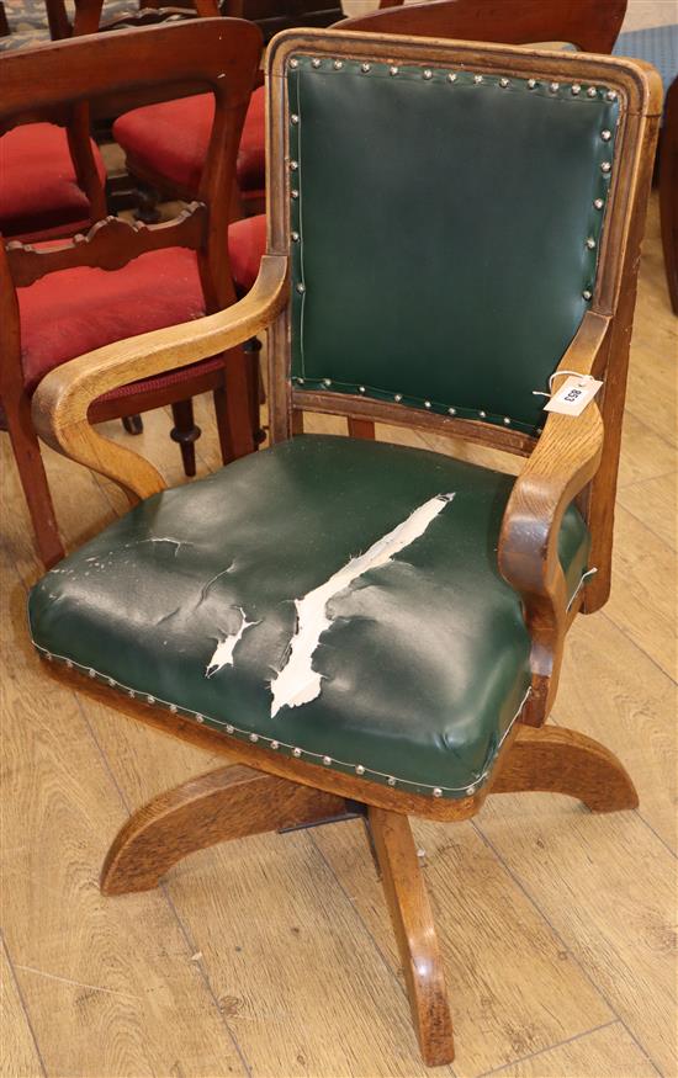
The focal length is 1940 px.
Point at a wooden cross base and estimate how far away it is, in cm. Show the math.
Location: (390, 840)
Opposite edges: (109, 855), (634, 807)
Apparent size = √((634 - 109)² + (855 - 807)²) = 527 px
Physical size ≈ 58.1 cm
Distance = focal length × physical size / apparent size = 1940 × 58.1 / 527 = 213.9 cm
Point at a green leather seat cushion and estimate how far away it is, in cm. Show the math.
Location: (281, 550)
Opposite edges: (44, 579), (528, 638)
Apparent size = √((528 - 44)² + (638 - 579)²) = 488 px
Physical size ≈ 46.9 cm
Distance = focal length × physical size / apparent size = 1940 × 46.9 / 488 = 186.4 cm
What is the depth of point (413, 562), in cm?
189.3
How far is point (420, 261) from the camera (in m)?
2.027
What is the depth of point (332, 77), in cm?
200.5
